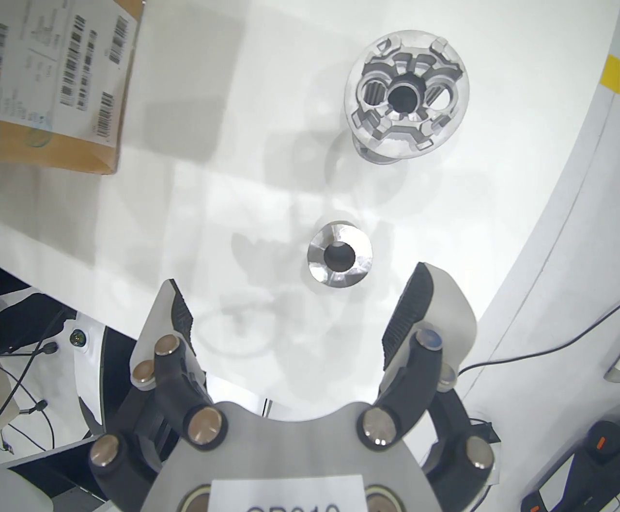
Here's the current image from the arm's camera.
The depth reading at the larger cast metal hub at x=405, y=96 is 105 mm.
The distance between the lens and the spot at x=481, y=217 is 162 mm.
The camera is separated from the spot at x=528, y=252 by 718 mm.
